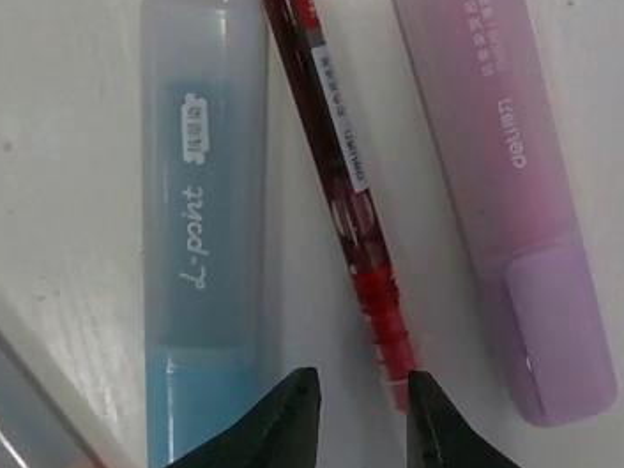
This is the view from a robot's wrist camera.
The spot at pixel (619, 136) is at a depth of 146 mm.
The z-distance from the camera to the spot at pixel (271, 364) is 163 mm.
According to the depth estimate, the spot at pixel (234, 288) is 147 mm from the camera.
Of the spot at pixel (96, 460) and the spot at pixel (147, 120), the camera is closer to the spot at pixel (147, 120).
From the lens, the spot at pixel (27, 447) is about 162 mm away.
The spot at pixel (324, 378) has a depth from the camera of 164 mm.
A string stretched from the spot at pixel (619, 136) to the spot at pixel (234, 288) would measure 89 mm.
